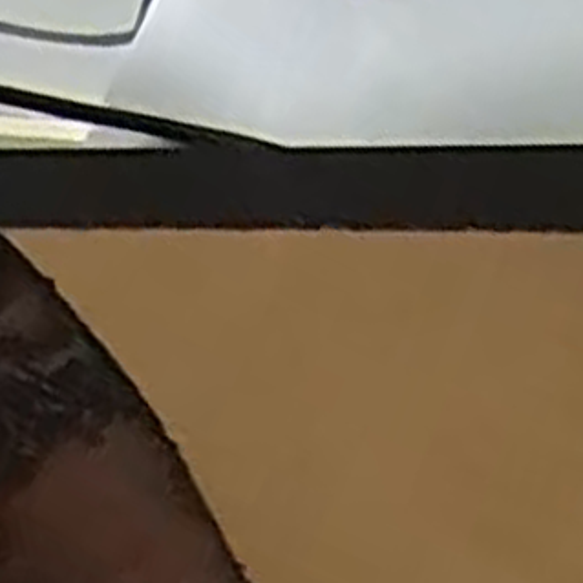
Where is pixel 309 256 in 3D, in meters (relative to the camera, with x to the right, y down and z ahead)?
(0.005, -0.010, 0.392)

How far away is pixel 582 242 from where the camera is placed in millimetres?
398

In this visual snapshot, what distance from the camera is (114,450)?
0.928 ft

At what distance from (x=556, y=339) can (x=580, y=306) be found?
14mm

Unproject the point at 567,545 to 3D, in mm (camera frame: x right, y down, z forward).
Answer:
(70, 64, 356)

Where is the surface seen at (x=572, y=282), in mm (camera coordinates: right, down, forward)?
(80, -3, 392)

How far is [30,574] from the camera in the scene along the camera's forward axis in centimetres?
26.3

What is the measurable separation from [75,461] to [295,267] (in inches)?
5.05

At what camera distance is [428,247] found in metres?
0.40

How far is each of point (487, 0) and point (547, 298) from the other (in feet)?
0.44

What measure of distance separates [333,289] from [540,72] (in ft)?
0.43

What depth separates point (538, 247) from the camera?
39.8 cm

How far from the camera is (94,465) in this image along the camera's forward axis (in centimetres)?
27.9

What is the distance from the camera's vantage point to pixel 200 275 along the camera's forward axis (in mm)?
388

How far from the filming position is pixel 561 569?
0.35 meters

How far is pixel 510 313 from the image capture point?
0.39 meters
